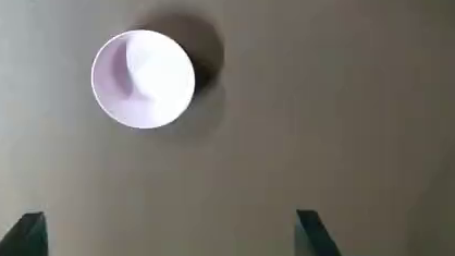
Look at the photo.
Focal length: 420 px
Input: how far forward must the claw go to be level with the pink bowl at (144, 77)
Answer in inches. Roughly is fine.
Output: Roughly 15 in ahead of the tips.
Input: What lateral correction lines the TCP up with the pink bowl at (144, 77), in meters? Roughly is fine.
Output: Roughly 0.06 m left for the pink bowl at (144, 77).
